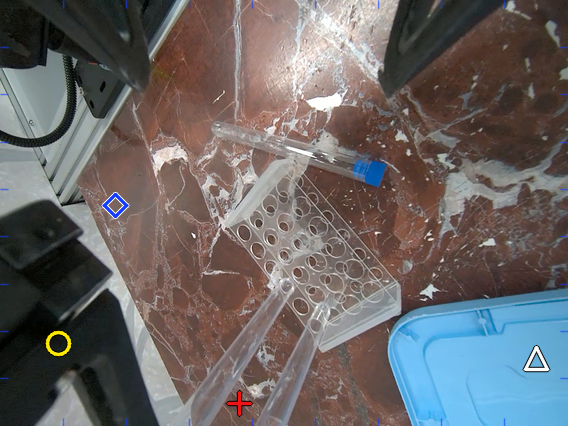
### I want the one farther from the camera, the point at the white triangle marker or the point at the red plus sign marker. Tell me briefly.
Probably the point at the red plus sign marker.

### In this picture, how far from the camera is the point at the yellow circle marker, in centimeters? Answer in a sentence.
It's roughly 7 cm from the lens.

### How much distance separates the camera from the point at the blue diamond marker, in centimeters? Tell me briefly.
34 cm, roughly.

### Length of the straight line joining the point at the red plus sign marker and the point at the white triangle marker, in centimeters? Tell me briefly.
About 31 cm.

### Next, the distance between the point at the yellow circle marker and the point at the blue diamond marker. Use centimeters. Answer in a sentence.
They're about 34 cm apart.

